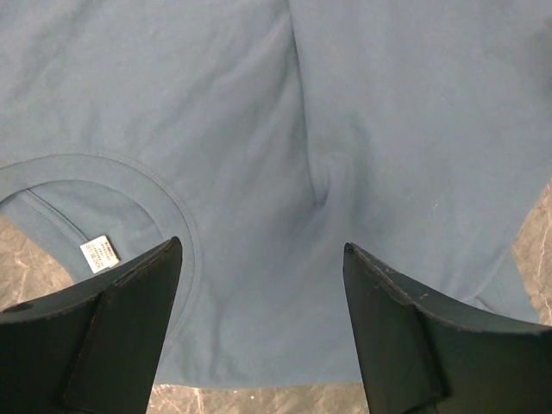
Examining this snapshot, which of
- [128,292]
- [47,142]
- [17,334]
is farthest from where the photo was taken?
[47,142]

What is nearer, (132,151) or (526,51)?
(132,151)

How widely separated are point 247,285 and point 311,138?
0.14 metres

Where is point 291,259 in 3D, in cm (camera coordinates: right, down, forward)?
(1.4, 4.3, 29.3)

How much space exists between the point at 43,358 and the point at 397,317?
3.05 inches

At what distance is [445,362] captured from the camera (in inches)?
2.39

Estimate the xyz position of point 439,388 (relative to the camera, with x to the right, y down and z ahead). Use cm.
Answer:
(3.2, 3.5, 6.5)

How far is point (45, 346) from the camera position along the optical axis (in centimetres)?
6.2

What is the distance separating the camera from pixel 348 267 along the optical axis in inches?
5.53

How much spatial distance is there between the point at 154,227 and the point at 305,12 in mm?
230

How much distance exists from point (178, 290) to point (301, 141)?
165 millimetres

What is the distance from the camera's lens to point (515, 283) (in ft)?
1.04

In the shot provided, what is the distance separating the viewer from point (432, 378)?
0.216ft

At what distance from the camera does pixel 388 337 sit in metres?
0.09

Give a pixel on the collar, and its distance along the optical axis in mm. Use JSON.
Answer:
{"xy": [112, 167], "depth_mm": 278}

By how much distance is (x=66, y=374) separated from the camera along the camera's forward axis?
69mm

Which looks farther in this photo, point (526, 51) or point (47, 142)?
point (526, 51)

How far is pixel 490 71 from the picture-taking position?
1.042 feet
